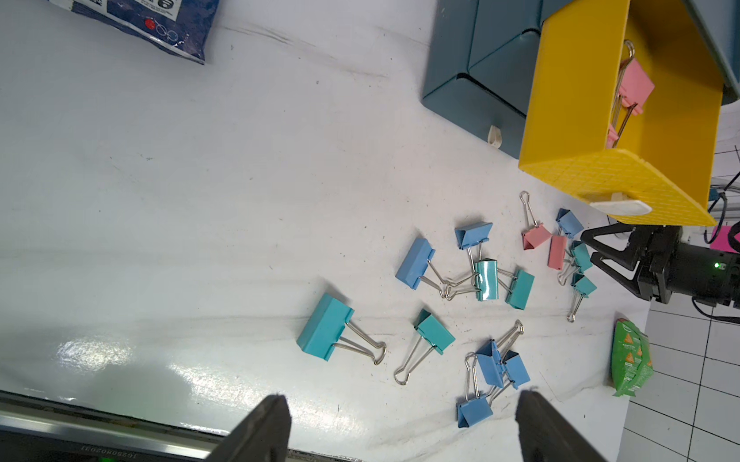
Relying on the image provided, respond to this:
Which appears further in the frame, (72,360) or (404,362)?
(404,362)

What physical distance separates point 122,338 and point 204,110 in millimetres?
174

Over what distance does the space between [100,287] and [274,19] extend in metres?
0.247

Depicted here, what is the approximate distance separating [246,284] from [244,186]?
0.263ft

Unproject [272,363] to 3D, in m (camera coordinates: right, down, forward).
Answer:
(-0.087, 0.114, 0.278)

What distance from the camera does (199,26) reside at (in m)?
0.236

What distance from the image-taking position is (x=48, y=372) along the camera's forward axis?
216 mm

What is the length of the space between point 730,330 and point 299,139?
3.138ft

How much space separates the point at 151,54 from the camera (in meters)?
0.240

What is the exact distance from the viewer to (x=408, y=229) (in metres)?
0.346

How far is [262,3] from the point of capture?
27.5cm

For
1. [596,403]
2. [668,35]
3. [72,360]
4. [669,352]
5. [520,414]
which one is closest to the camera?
[520,414]

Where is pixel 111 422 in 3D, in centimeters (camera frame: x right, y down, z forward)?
(-18.7, 13.1, 23.1)

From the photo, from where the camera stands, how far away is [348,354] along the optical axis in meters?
0.313

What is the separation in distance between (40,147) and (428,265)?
333mm

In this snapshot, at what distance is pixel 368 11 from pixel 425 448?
47.7 cm

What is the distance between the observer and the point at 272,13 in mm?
279

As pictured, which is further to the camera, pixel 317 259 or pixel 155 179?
pixel 317 259

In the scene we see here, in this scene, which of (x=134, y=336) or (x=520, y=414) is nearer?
(x=520, y=414)

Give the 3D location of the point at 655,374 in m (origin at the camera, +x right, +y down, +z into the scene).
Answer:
(0.690, 0.326, 0.656)

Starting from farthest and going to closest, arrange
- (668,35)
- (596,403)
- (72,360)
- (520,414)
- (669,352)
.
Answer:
1. (669,352)
2. (596,403)
3. (668,35)
4. (72,360)
5. (520,414)

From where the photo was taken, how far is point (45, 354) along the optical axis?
0.216m

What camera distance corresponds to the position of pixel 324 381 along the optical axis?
30.1 centimetres
